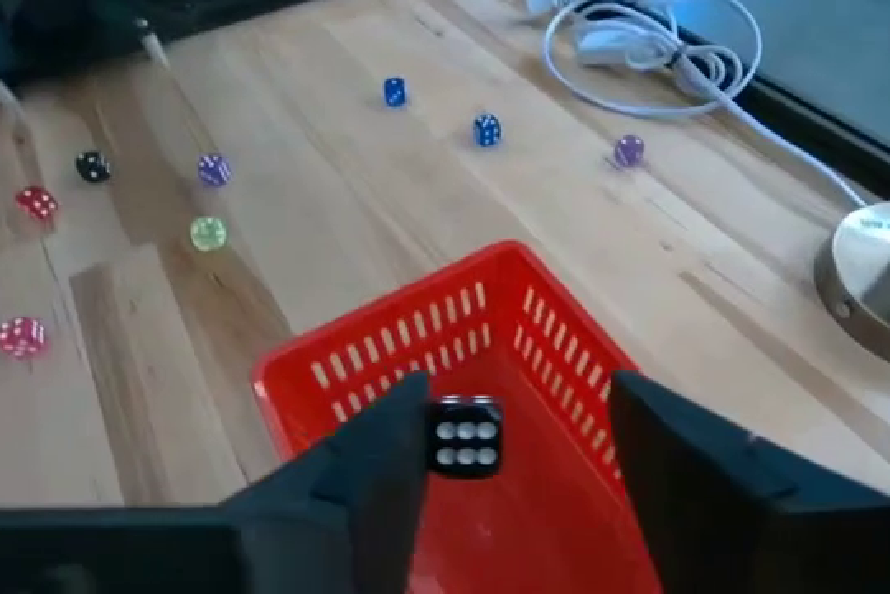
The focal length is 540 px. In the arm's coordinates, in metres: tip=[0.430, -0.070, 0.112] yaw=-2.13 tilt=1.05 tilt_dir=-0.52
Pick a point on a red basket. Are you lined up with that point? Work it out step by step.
Red basket: at (529, 530)
Where the gripper would land if it went straight down: (527, 542)
Gap right in the image ≈ 0.001 m
Gap up in the image ≈ 0.004 m
Image right, in the arm's axes = (cos(yaw), sin(yaw)) = (cos(-2.13), sin(-2.13)) = (-0.531, -0.848)
Image up, in the arm's axes = (-sin(yaw), cos(yaw)) = (0.848, -0.531)
Move = gap right * image right + gap up * image up = 0.001 * (-0.531, -0.848) + 0.004 * (0.848, -0.531) = (0.003, -0.003) m
Goal = tip + move = (0.430, -0.070) + (0.003, -0.003) = (0.433, -0.073) m
Length of the move = sqrt(0.003^2 + (-0.003)^2) = 0.004 m
Lined up (within 0.02 m)? 0.004 < 0.02, so yes
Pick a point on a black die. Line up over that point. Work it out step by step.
Black die: at (463, 423)
Where the gripper would land if it went straight down: (527, 542)
Gap right in the image ≈ -0.013 m
Gap up in the image ≈ -0.012 m (as if seen from straight overhead; perspective puts the point's pixel above the landing spot)
Image right, in the arm's axes = (cos(yaw), sin(yaw)) = (cos(-2.13), sin(-2.13)) = (-0.531, -0.848)
Image up, in the arm's axes = (-sin(yaw), cos(yaw)) = (0.848, -0.531)
Move = gap right * image right + gap up * image up = -0.013 * (-0.531, -0.848) + (-0.012) * (0.848, -0.531) = (-0.003, 0.017) m
Goal = tip + move = (0.430, -0.070) + (-0.003, 0.017) = (0.427, -0.053) m
Length of the move = sqrt((-0.003)^2 + 0.017^2) = 0.017 m
Already lined up (within 0.02 m)? 0.017 < 0.02, so yes
